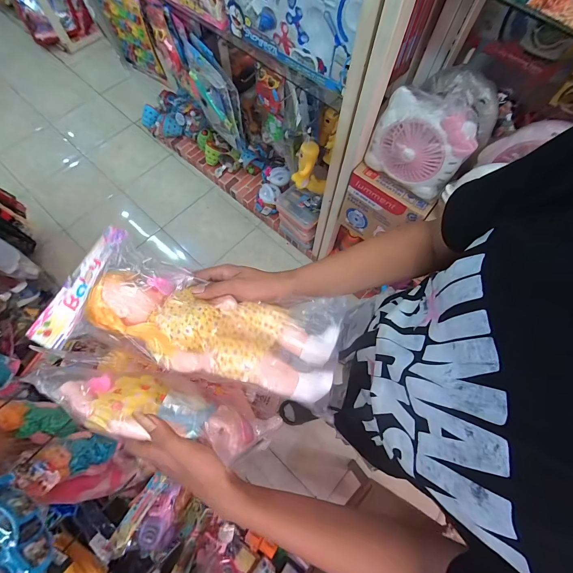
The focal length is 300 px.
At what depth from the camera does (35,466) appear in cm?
67.4

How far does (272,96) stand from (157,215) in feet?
3.329

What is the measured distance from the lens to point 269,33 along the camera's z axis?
89.6 centimetres

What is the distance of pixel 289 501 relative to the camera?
1.240ft

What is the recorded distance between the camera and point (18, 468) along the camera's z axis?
65.2 centimetres

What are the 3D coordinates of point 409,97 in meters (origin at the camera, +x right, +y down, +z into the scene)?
(0.305, -0.469, 0.749)

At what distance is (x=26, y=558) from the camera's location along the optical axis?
16.49 inches

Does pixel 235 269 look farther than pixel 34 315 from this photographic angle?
No

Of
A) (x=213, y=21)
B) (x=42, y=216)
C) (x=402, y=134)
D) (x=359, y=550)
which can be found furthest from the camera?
(x=42, y=216)

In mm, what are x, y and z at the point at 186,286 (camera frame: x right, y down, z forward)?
(-142, 0, 429)

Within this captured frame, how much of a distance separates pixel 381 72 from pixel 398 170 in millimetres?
255

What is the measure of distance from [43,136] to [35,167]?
20.5cm

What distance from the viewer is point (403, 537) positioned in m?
0.361

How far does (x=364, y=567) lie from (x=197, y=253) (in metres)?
1.582

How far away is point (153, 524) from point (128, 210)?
1.516 meters

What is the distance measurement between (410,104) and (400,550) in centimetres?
87.6

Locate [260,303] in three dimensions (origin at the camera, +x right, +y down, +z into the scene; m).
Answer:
(-0.034, 0.022, 0.393)

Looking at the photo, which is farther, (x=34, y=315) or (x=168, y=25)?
(x=34, y=315)

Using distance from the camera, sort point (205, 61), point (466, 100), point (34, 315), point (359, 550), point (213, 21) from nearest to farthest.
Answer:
point (359, 550)
point (466, 100)
point (213, 21)
point (205, 61)
point (34, 315)

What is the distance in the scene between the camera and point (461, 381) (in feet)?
1.000

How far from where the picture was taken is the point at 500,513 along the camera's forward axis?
237mm

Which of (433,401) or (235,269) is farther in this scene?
(235,269)

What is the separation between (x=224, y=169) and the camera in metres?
1.740
